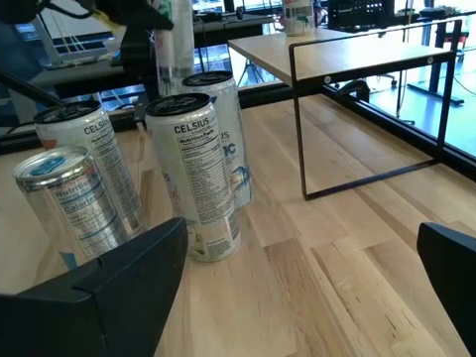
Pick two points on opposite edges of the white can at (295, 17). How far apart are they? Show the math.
Real span ≈ 5.7 cm
Edge pixels: (284, 17), (313, 17)
Apparent span = 313 - 284 = 29 px
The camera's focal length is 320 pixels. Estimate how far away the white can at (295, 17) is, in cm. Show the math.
Depth = focal length × real span / apparent span = 320 × 5.7 / 29 = 62.9 cm
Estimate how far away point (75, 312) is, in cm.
5.1
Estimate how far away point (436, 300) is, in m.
0.259
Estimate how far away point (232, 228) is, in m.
0.318
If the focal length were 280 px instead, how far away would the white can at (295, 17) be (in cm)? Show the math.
Depth = focal length × real span / apparent span = 280 × 5.7 / 29 = 55.0 cm
